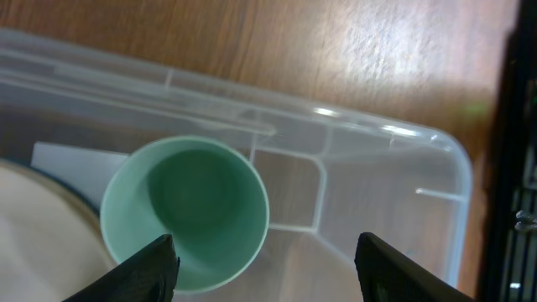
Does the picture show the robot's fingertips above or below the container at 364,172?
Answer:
Below.
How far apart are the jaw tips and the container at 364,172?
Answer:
20.9 centimeters.
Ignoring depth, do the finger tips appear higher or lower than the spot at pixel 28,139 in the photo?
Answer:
Lower.
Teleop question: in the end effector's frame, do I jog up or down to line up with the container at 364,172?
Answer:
Down.
